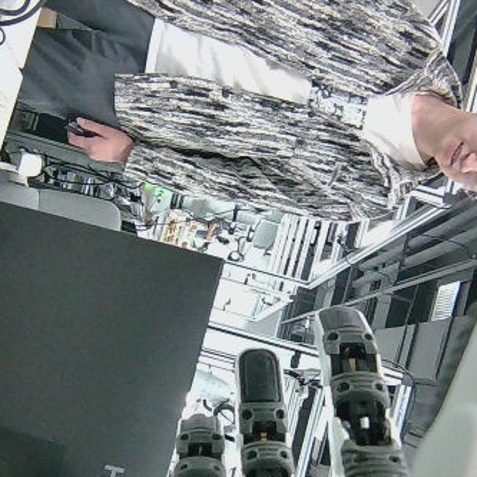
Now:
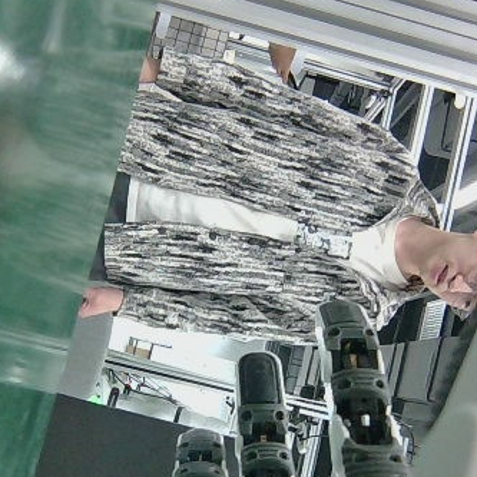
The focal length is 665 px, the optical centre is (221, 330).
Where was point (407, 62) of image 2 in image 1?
out of view
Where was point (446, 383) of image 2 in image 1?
on the gripper
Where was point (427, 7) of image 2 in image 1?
out of view
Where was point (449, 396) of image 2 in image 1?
on the gripper
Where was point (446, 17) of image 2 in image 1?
out of view
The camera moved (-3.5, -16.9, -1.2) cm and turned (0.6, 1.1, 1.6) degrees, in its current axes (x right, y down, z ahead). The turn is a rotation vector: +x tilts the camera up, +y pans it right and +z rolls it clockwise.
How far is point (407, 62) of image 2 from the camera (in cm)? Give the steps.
Same point in image 1: out of view, so can't triangulate
Depth ≈ 59.6 cm
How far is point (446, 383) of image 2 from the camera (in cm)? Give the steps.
Same point in image 1: it moves with the camera, so can't triangulate
Depth ≈ 9.8 cm
